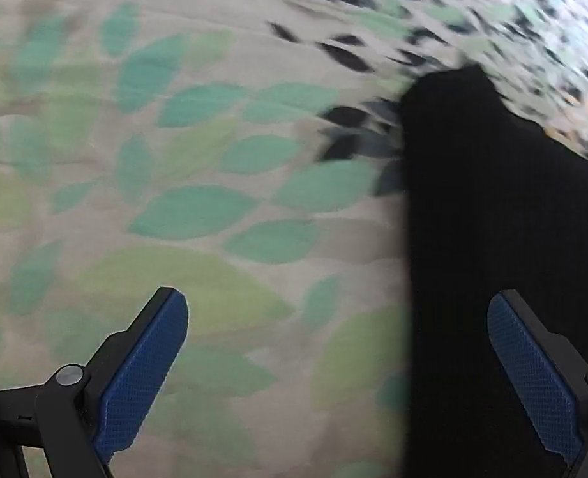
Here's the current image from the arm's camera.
In this image, the depth of pixel [198, 332] is roughly 16.5 cm.
Going straight from the bed at [98, 118] to pixel [392, 259] covers 17.3 cm.
The camera sees the bed at [98, 118] at a depth of 18.4 cm.
The image puts pixel [392, 259] at a depth of 20.3 cm.
The distance between the lens and pixel [58, 113] is 17.8 cm.
